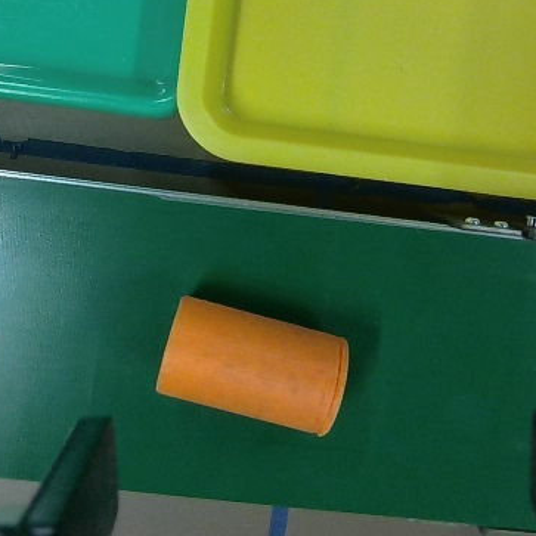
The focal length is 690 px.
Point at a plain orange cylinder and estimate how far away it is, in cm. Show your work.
Position in the image: (239, 362)
Edge pixels: (167, 342), (343, 390)
Apparent size = √((343 - 167)² + (390 - 342)²) = 182 px
Physical size ≈ 8.3 cm
Distance from the camera = focal length · physical size / apparent size = 690 · 8.3 / 182 = 31.5 cm
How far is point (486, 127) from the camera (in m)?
0.40
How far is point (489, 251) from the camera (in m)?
0.34
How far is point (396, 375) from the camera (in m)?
0.34
